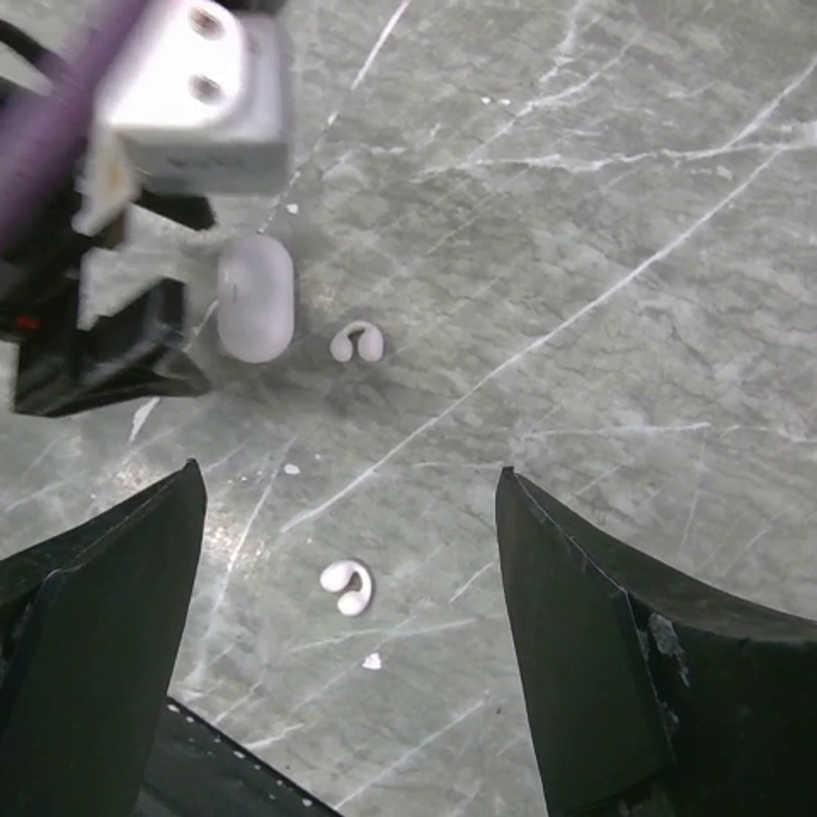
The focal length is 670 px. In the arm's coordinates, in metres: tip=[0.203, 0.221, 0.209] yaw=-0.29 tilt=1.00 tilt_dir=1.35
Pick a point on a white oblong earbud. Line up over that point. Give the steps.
White oblong earbud: pixel (336, 577)
Spot straight below the gripper: (403, 487)
Gap right in the picture: about -0.032 m
Gap up in the picture: about -0.045 m
Picture right, in the arm's axes = (cos(yaw), sin(yaw)) = (cos(-0.29), sin(-0.29)) = (0.958, -0.286)
Picture up, in the arm's axes = (-sin(yaw), cos(yaw)) = (0.286, 0.958)
Move = gap right * picture right + gap up * picture up = -0.032 * (0.958, -0.286) + (-0.045) * (0.286, 0.958) = (-0.044, -0.034) m
Target = tip + move = (0.203, 0.221) + (-0.044, -0.034) = (0.159, 0.187) m
Length of the move = sqrt((-0.044)^2 + (-0.034)^2) = 0.056 m
Lined up before moving (within 0.02 m)? 0.056 >= 0.02, so no
